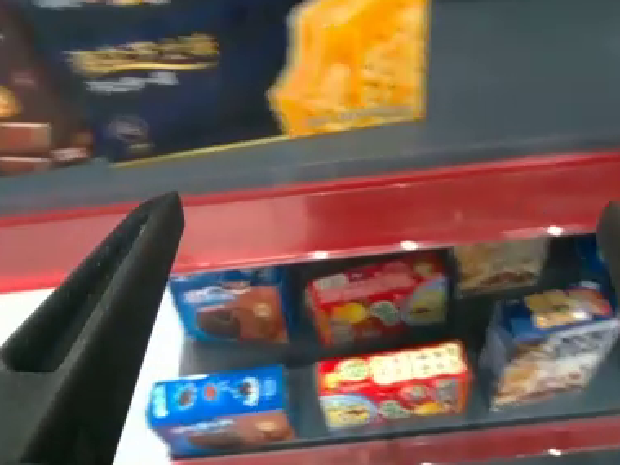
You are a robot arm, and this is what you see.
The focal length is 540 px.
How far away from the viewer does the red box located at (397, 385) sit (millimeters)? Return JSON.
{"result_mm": 528}

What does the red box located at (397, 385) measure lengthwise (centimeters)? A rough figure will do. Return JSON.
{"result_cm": 15}

